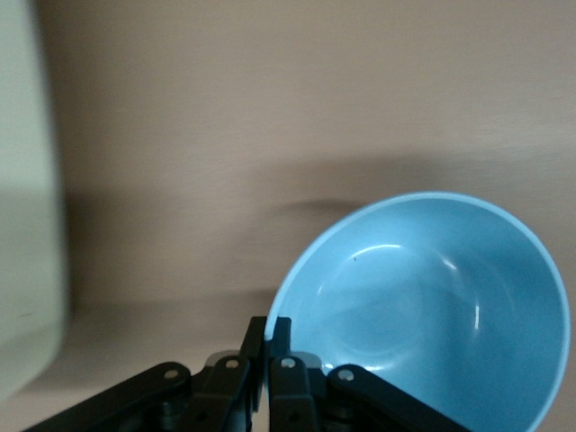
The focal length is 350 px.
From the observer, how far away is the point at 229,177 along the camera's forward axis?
0.197m

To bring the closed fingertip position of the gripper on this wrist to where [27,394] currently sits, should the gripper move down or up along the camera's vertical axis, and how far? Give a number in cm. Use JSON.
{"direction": "down", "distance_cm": 4.6}

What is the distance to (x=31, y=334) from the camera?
16.0 cm

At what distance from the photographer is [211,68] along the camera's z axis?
191 millimetres

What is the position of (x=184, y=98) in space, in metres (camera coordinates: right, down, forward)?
(-0.059, -0.067, 0.193)

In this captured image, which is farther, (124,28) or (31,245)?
(124,28)

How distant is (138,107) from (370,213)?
140 millimetres

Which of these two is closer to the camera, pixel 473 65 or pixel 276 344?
pixel 276 344

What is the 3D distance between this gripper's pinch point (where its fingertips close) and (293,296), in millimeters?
28

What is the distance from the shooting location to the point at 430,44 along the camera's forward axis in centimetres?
18.7

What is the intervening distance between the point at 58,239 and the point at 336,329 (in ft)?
0.490

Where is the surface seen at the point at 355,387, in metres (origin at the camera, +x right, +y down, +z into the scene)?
(0.019, 0.050, 0.104)

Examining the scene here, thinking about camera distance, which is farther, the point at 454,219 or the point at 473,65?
the point at 473,65

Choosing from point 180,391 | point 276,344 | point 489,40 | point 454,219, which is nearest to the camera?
point 180,391

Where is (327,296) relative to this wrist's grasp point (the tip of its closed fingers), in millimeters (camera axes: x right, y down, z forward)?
(29, -23, 16)

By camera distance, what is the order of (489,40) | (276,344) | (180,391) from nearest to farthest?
(180,391) → (276,344) → (489,40)

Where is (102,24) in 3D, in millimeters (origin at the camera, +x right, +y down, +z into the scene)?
(-103, -107, 189)

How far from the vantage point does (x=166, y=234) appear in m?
0.201

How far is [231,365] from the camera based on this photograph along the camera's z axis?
0.117 m

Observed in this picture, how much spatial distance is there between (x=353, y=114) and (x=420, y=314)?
0.114m

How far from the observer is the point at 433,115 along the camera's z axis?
191 millimetres

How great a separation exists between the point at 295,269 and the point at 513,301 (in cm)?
10.8

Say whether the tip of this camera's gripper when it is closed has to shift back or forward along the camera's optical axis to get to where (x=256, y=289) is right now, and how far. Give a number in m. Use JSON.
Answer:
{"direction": "forward", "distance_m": 0.040}

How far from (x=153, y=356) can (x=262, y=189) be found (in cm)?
12.1

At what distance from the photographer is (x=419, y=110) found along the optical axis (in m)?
0.191

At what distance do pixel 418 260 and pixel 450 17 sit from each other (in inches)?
5.16

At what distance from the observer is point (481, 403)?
16.6 centimetres
